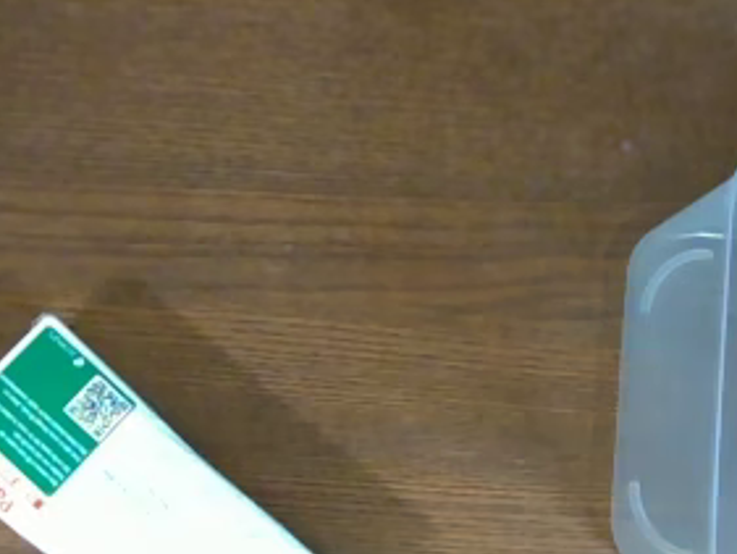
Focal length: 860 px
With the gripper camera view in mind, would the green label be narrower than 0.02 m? no
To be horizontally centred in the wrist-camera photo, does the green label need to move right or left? right
